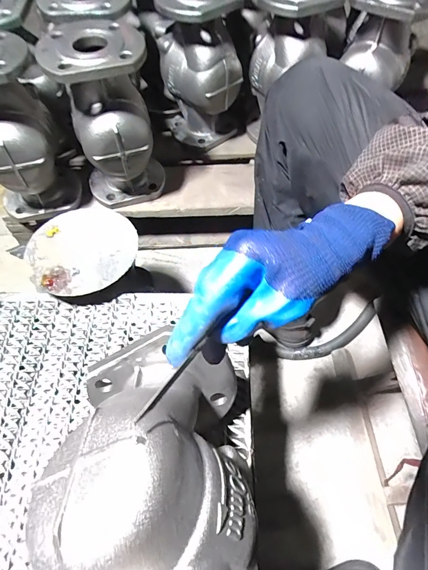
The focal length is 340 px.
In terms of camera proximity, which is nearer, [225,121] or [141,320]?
[141,320]

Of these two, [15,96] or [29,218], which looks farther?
[29,218]

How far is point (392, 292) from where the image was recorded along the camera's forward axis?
0.446 meters

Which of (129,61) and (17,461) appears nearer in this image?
(17,461)

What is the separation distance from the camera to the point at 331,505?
0.543m

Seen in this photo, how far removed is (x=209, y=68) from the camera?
64.5cm

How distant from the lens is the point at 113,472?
0.214 meters

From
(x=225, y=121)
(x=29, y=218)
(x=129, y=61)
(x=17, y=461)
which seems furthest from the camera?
(x=225, y=121)

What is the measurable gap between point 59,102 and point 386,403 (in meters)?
0.871

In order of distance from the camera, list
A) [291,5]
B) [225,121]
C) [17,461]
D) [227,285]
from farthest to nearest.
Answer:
[225,121] → [291,5] → [17,461] → [227,285]

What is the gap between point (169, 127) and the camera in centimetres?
83.3

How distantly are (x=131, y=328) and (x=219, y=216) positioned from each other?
0.354 metres

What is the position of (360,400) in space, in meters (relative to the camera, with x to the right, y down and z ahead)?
(0.262, 0.206, 0.608)

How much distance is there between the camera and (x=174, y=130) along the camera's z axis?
0.827 meters

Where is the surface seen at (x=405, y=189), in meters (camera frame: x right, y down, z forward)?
(0.151, -0.075, 0.269)

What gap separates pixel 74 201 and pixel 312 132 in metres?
0.497

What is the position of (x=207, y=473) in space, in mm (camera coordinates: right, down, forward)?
(-5, 135, 244)

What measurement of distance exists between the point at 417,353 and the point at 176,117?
753 mm

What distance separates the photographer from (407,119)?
0.332 metres

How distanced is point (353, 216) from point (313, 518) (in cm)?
51.3

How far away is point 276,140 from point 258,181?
74 mm

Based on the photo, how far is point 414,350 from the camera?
0.434 metres

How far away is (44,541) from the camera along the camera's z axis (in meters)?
0.198
